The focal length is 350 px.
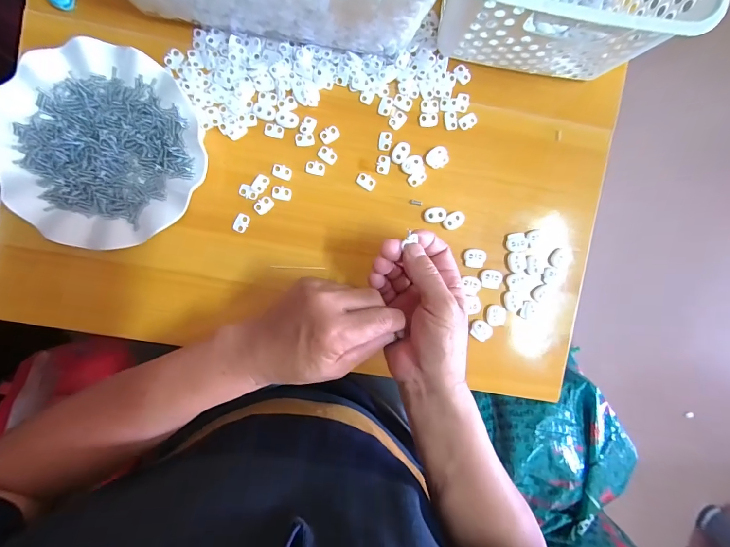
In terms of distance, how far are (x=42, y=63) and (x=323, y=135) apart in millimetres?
257

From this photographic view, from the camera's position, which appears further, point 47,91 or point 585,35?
point 47,91

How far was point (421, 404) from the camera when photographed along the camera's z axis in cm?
28.7

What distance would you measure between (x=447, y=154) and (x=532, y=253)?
0.451 ft

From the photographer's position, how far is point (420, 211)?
1.198ft

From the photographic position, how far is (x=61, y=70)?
32.1cm

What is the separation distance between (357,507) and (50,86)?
17.71 inches

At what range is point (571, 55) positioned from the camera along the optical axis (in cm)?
31.1

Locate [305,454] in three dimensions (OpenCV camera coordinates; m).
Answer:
(-0.050, 0.151, 0.290)

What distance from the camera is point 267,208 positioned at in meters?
0.355

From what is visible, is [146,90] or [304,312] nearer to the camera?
[304,312]

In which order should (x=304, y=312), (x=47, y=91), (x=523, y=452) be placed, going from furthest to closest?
(x=523, y=452), (x=47, y=91), (x=304, y=312)

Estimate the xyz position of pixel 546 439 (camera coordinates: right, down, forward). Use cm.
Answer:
(32.8, 30.0, 62.7)

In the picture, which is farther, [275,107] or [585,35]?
[275,107]

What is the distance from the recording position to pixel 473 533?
0.304 meters

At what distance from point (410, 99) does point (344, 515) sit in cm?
36.8

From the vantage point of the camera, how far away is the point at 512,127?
14.44 inches

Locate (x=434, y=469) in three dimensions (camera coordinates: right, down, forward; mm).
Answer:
(60, 168, 300)

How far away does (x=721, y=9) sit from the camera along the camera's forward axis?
0.253 m

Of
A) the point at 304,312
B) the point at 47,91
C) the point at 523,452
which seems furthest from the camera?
the point at 523,452

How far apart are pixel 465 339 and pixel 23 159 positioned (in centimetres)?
42.9

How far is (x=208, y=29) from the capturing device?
33.7cm

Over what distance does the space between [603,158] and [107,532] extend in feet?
1.686
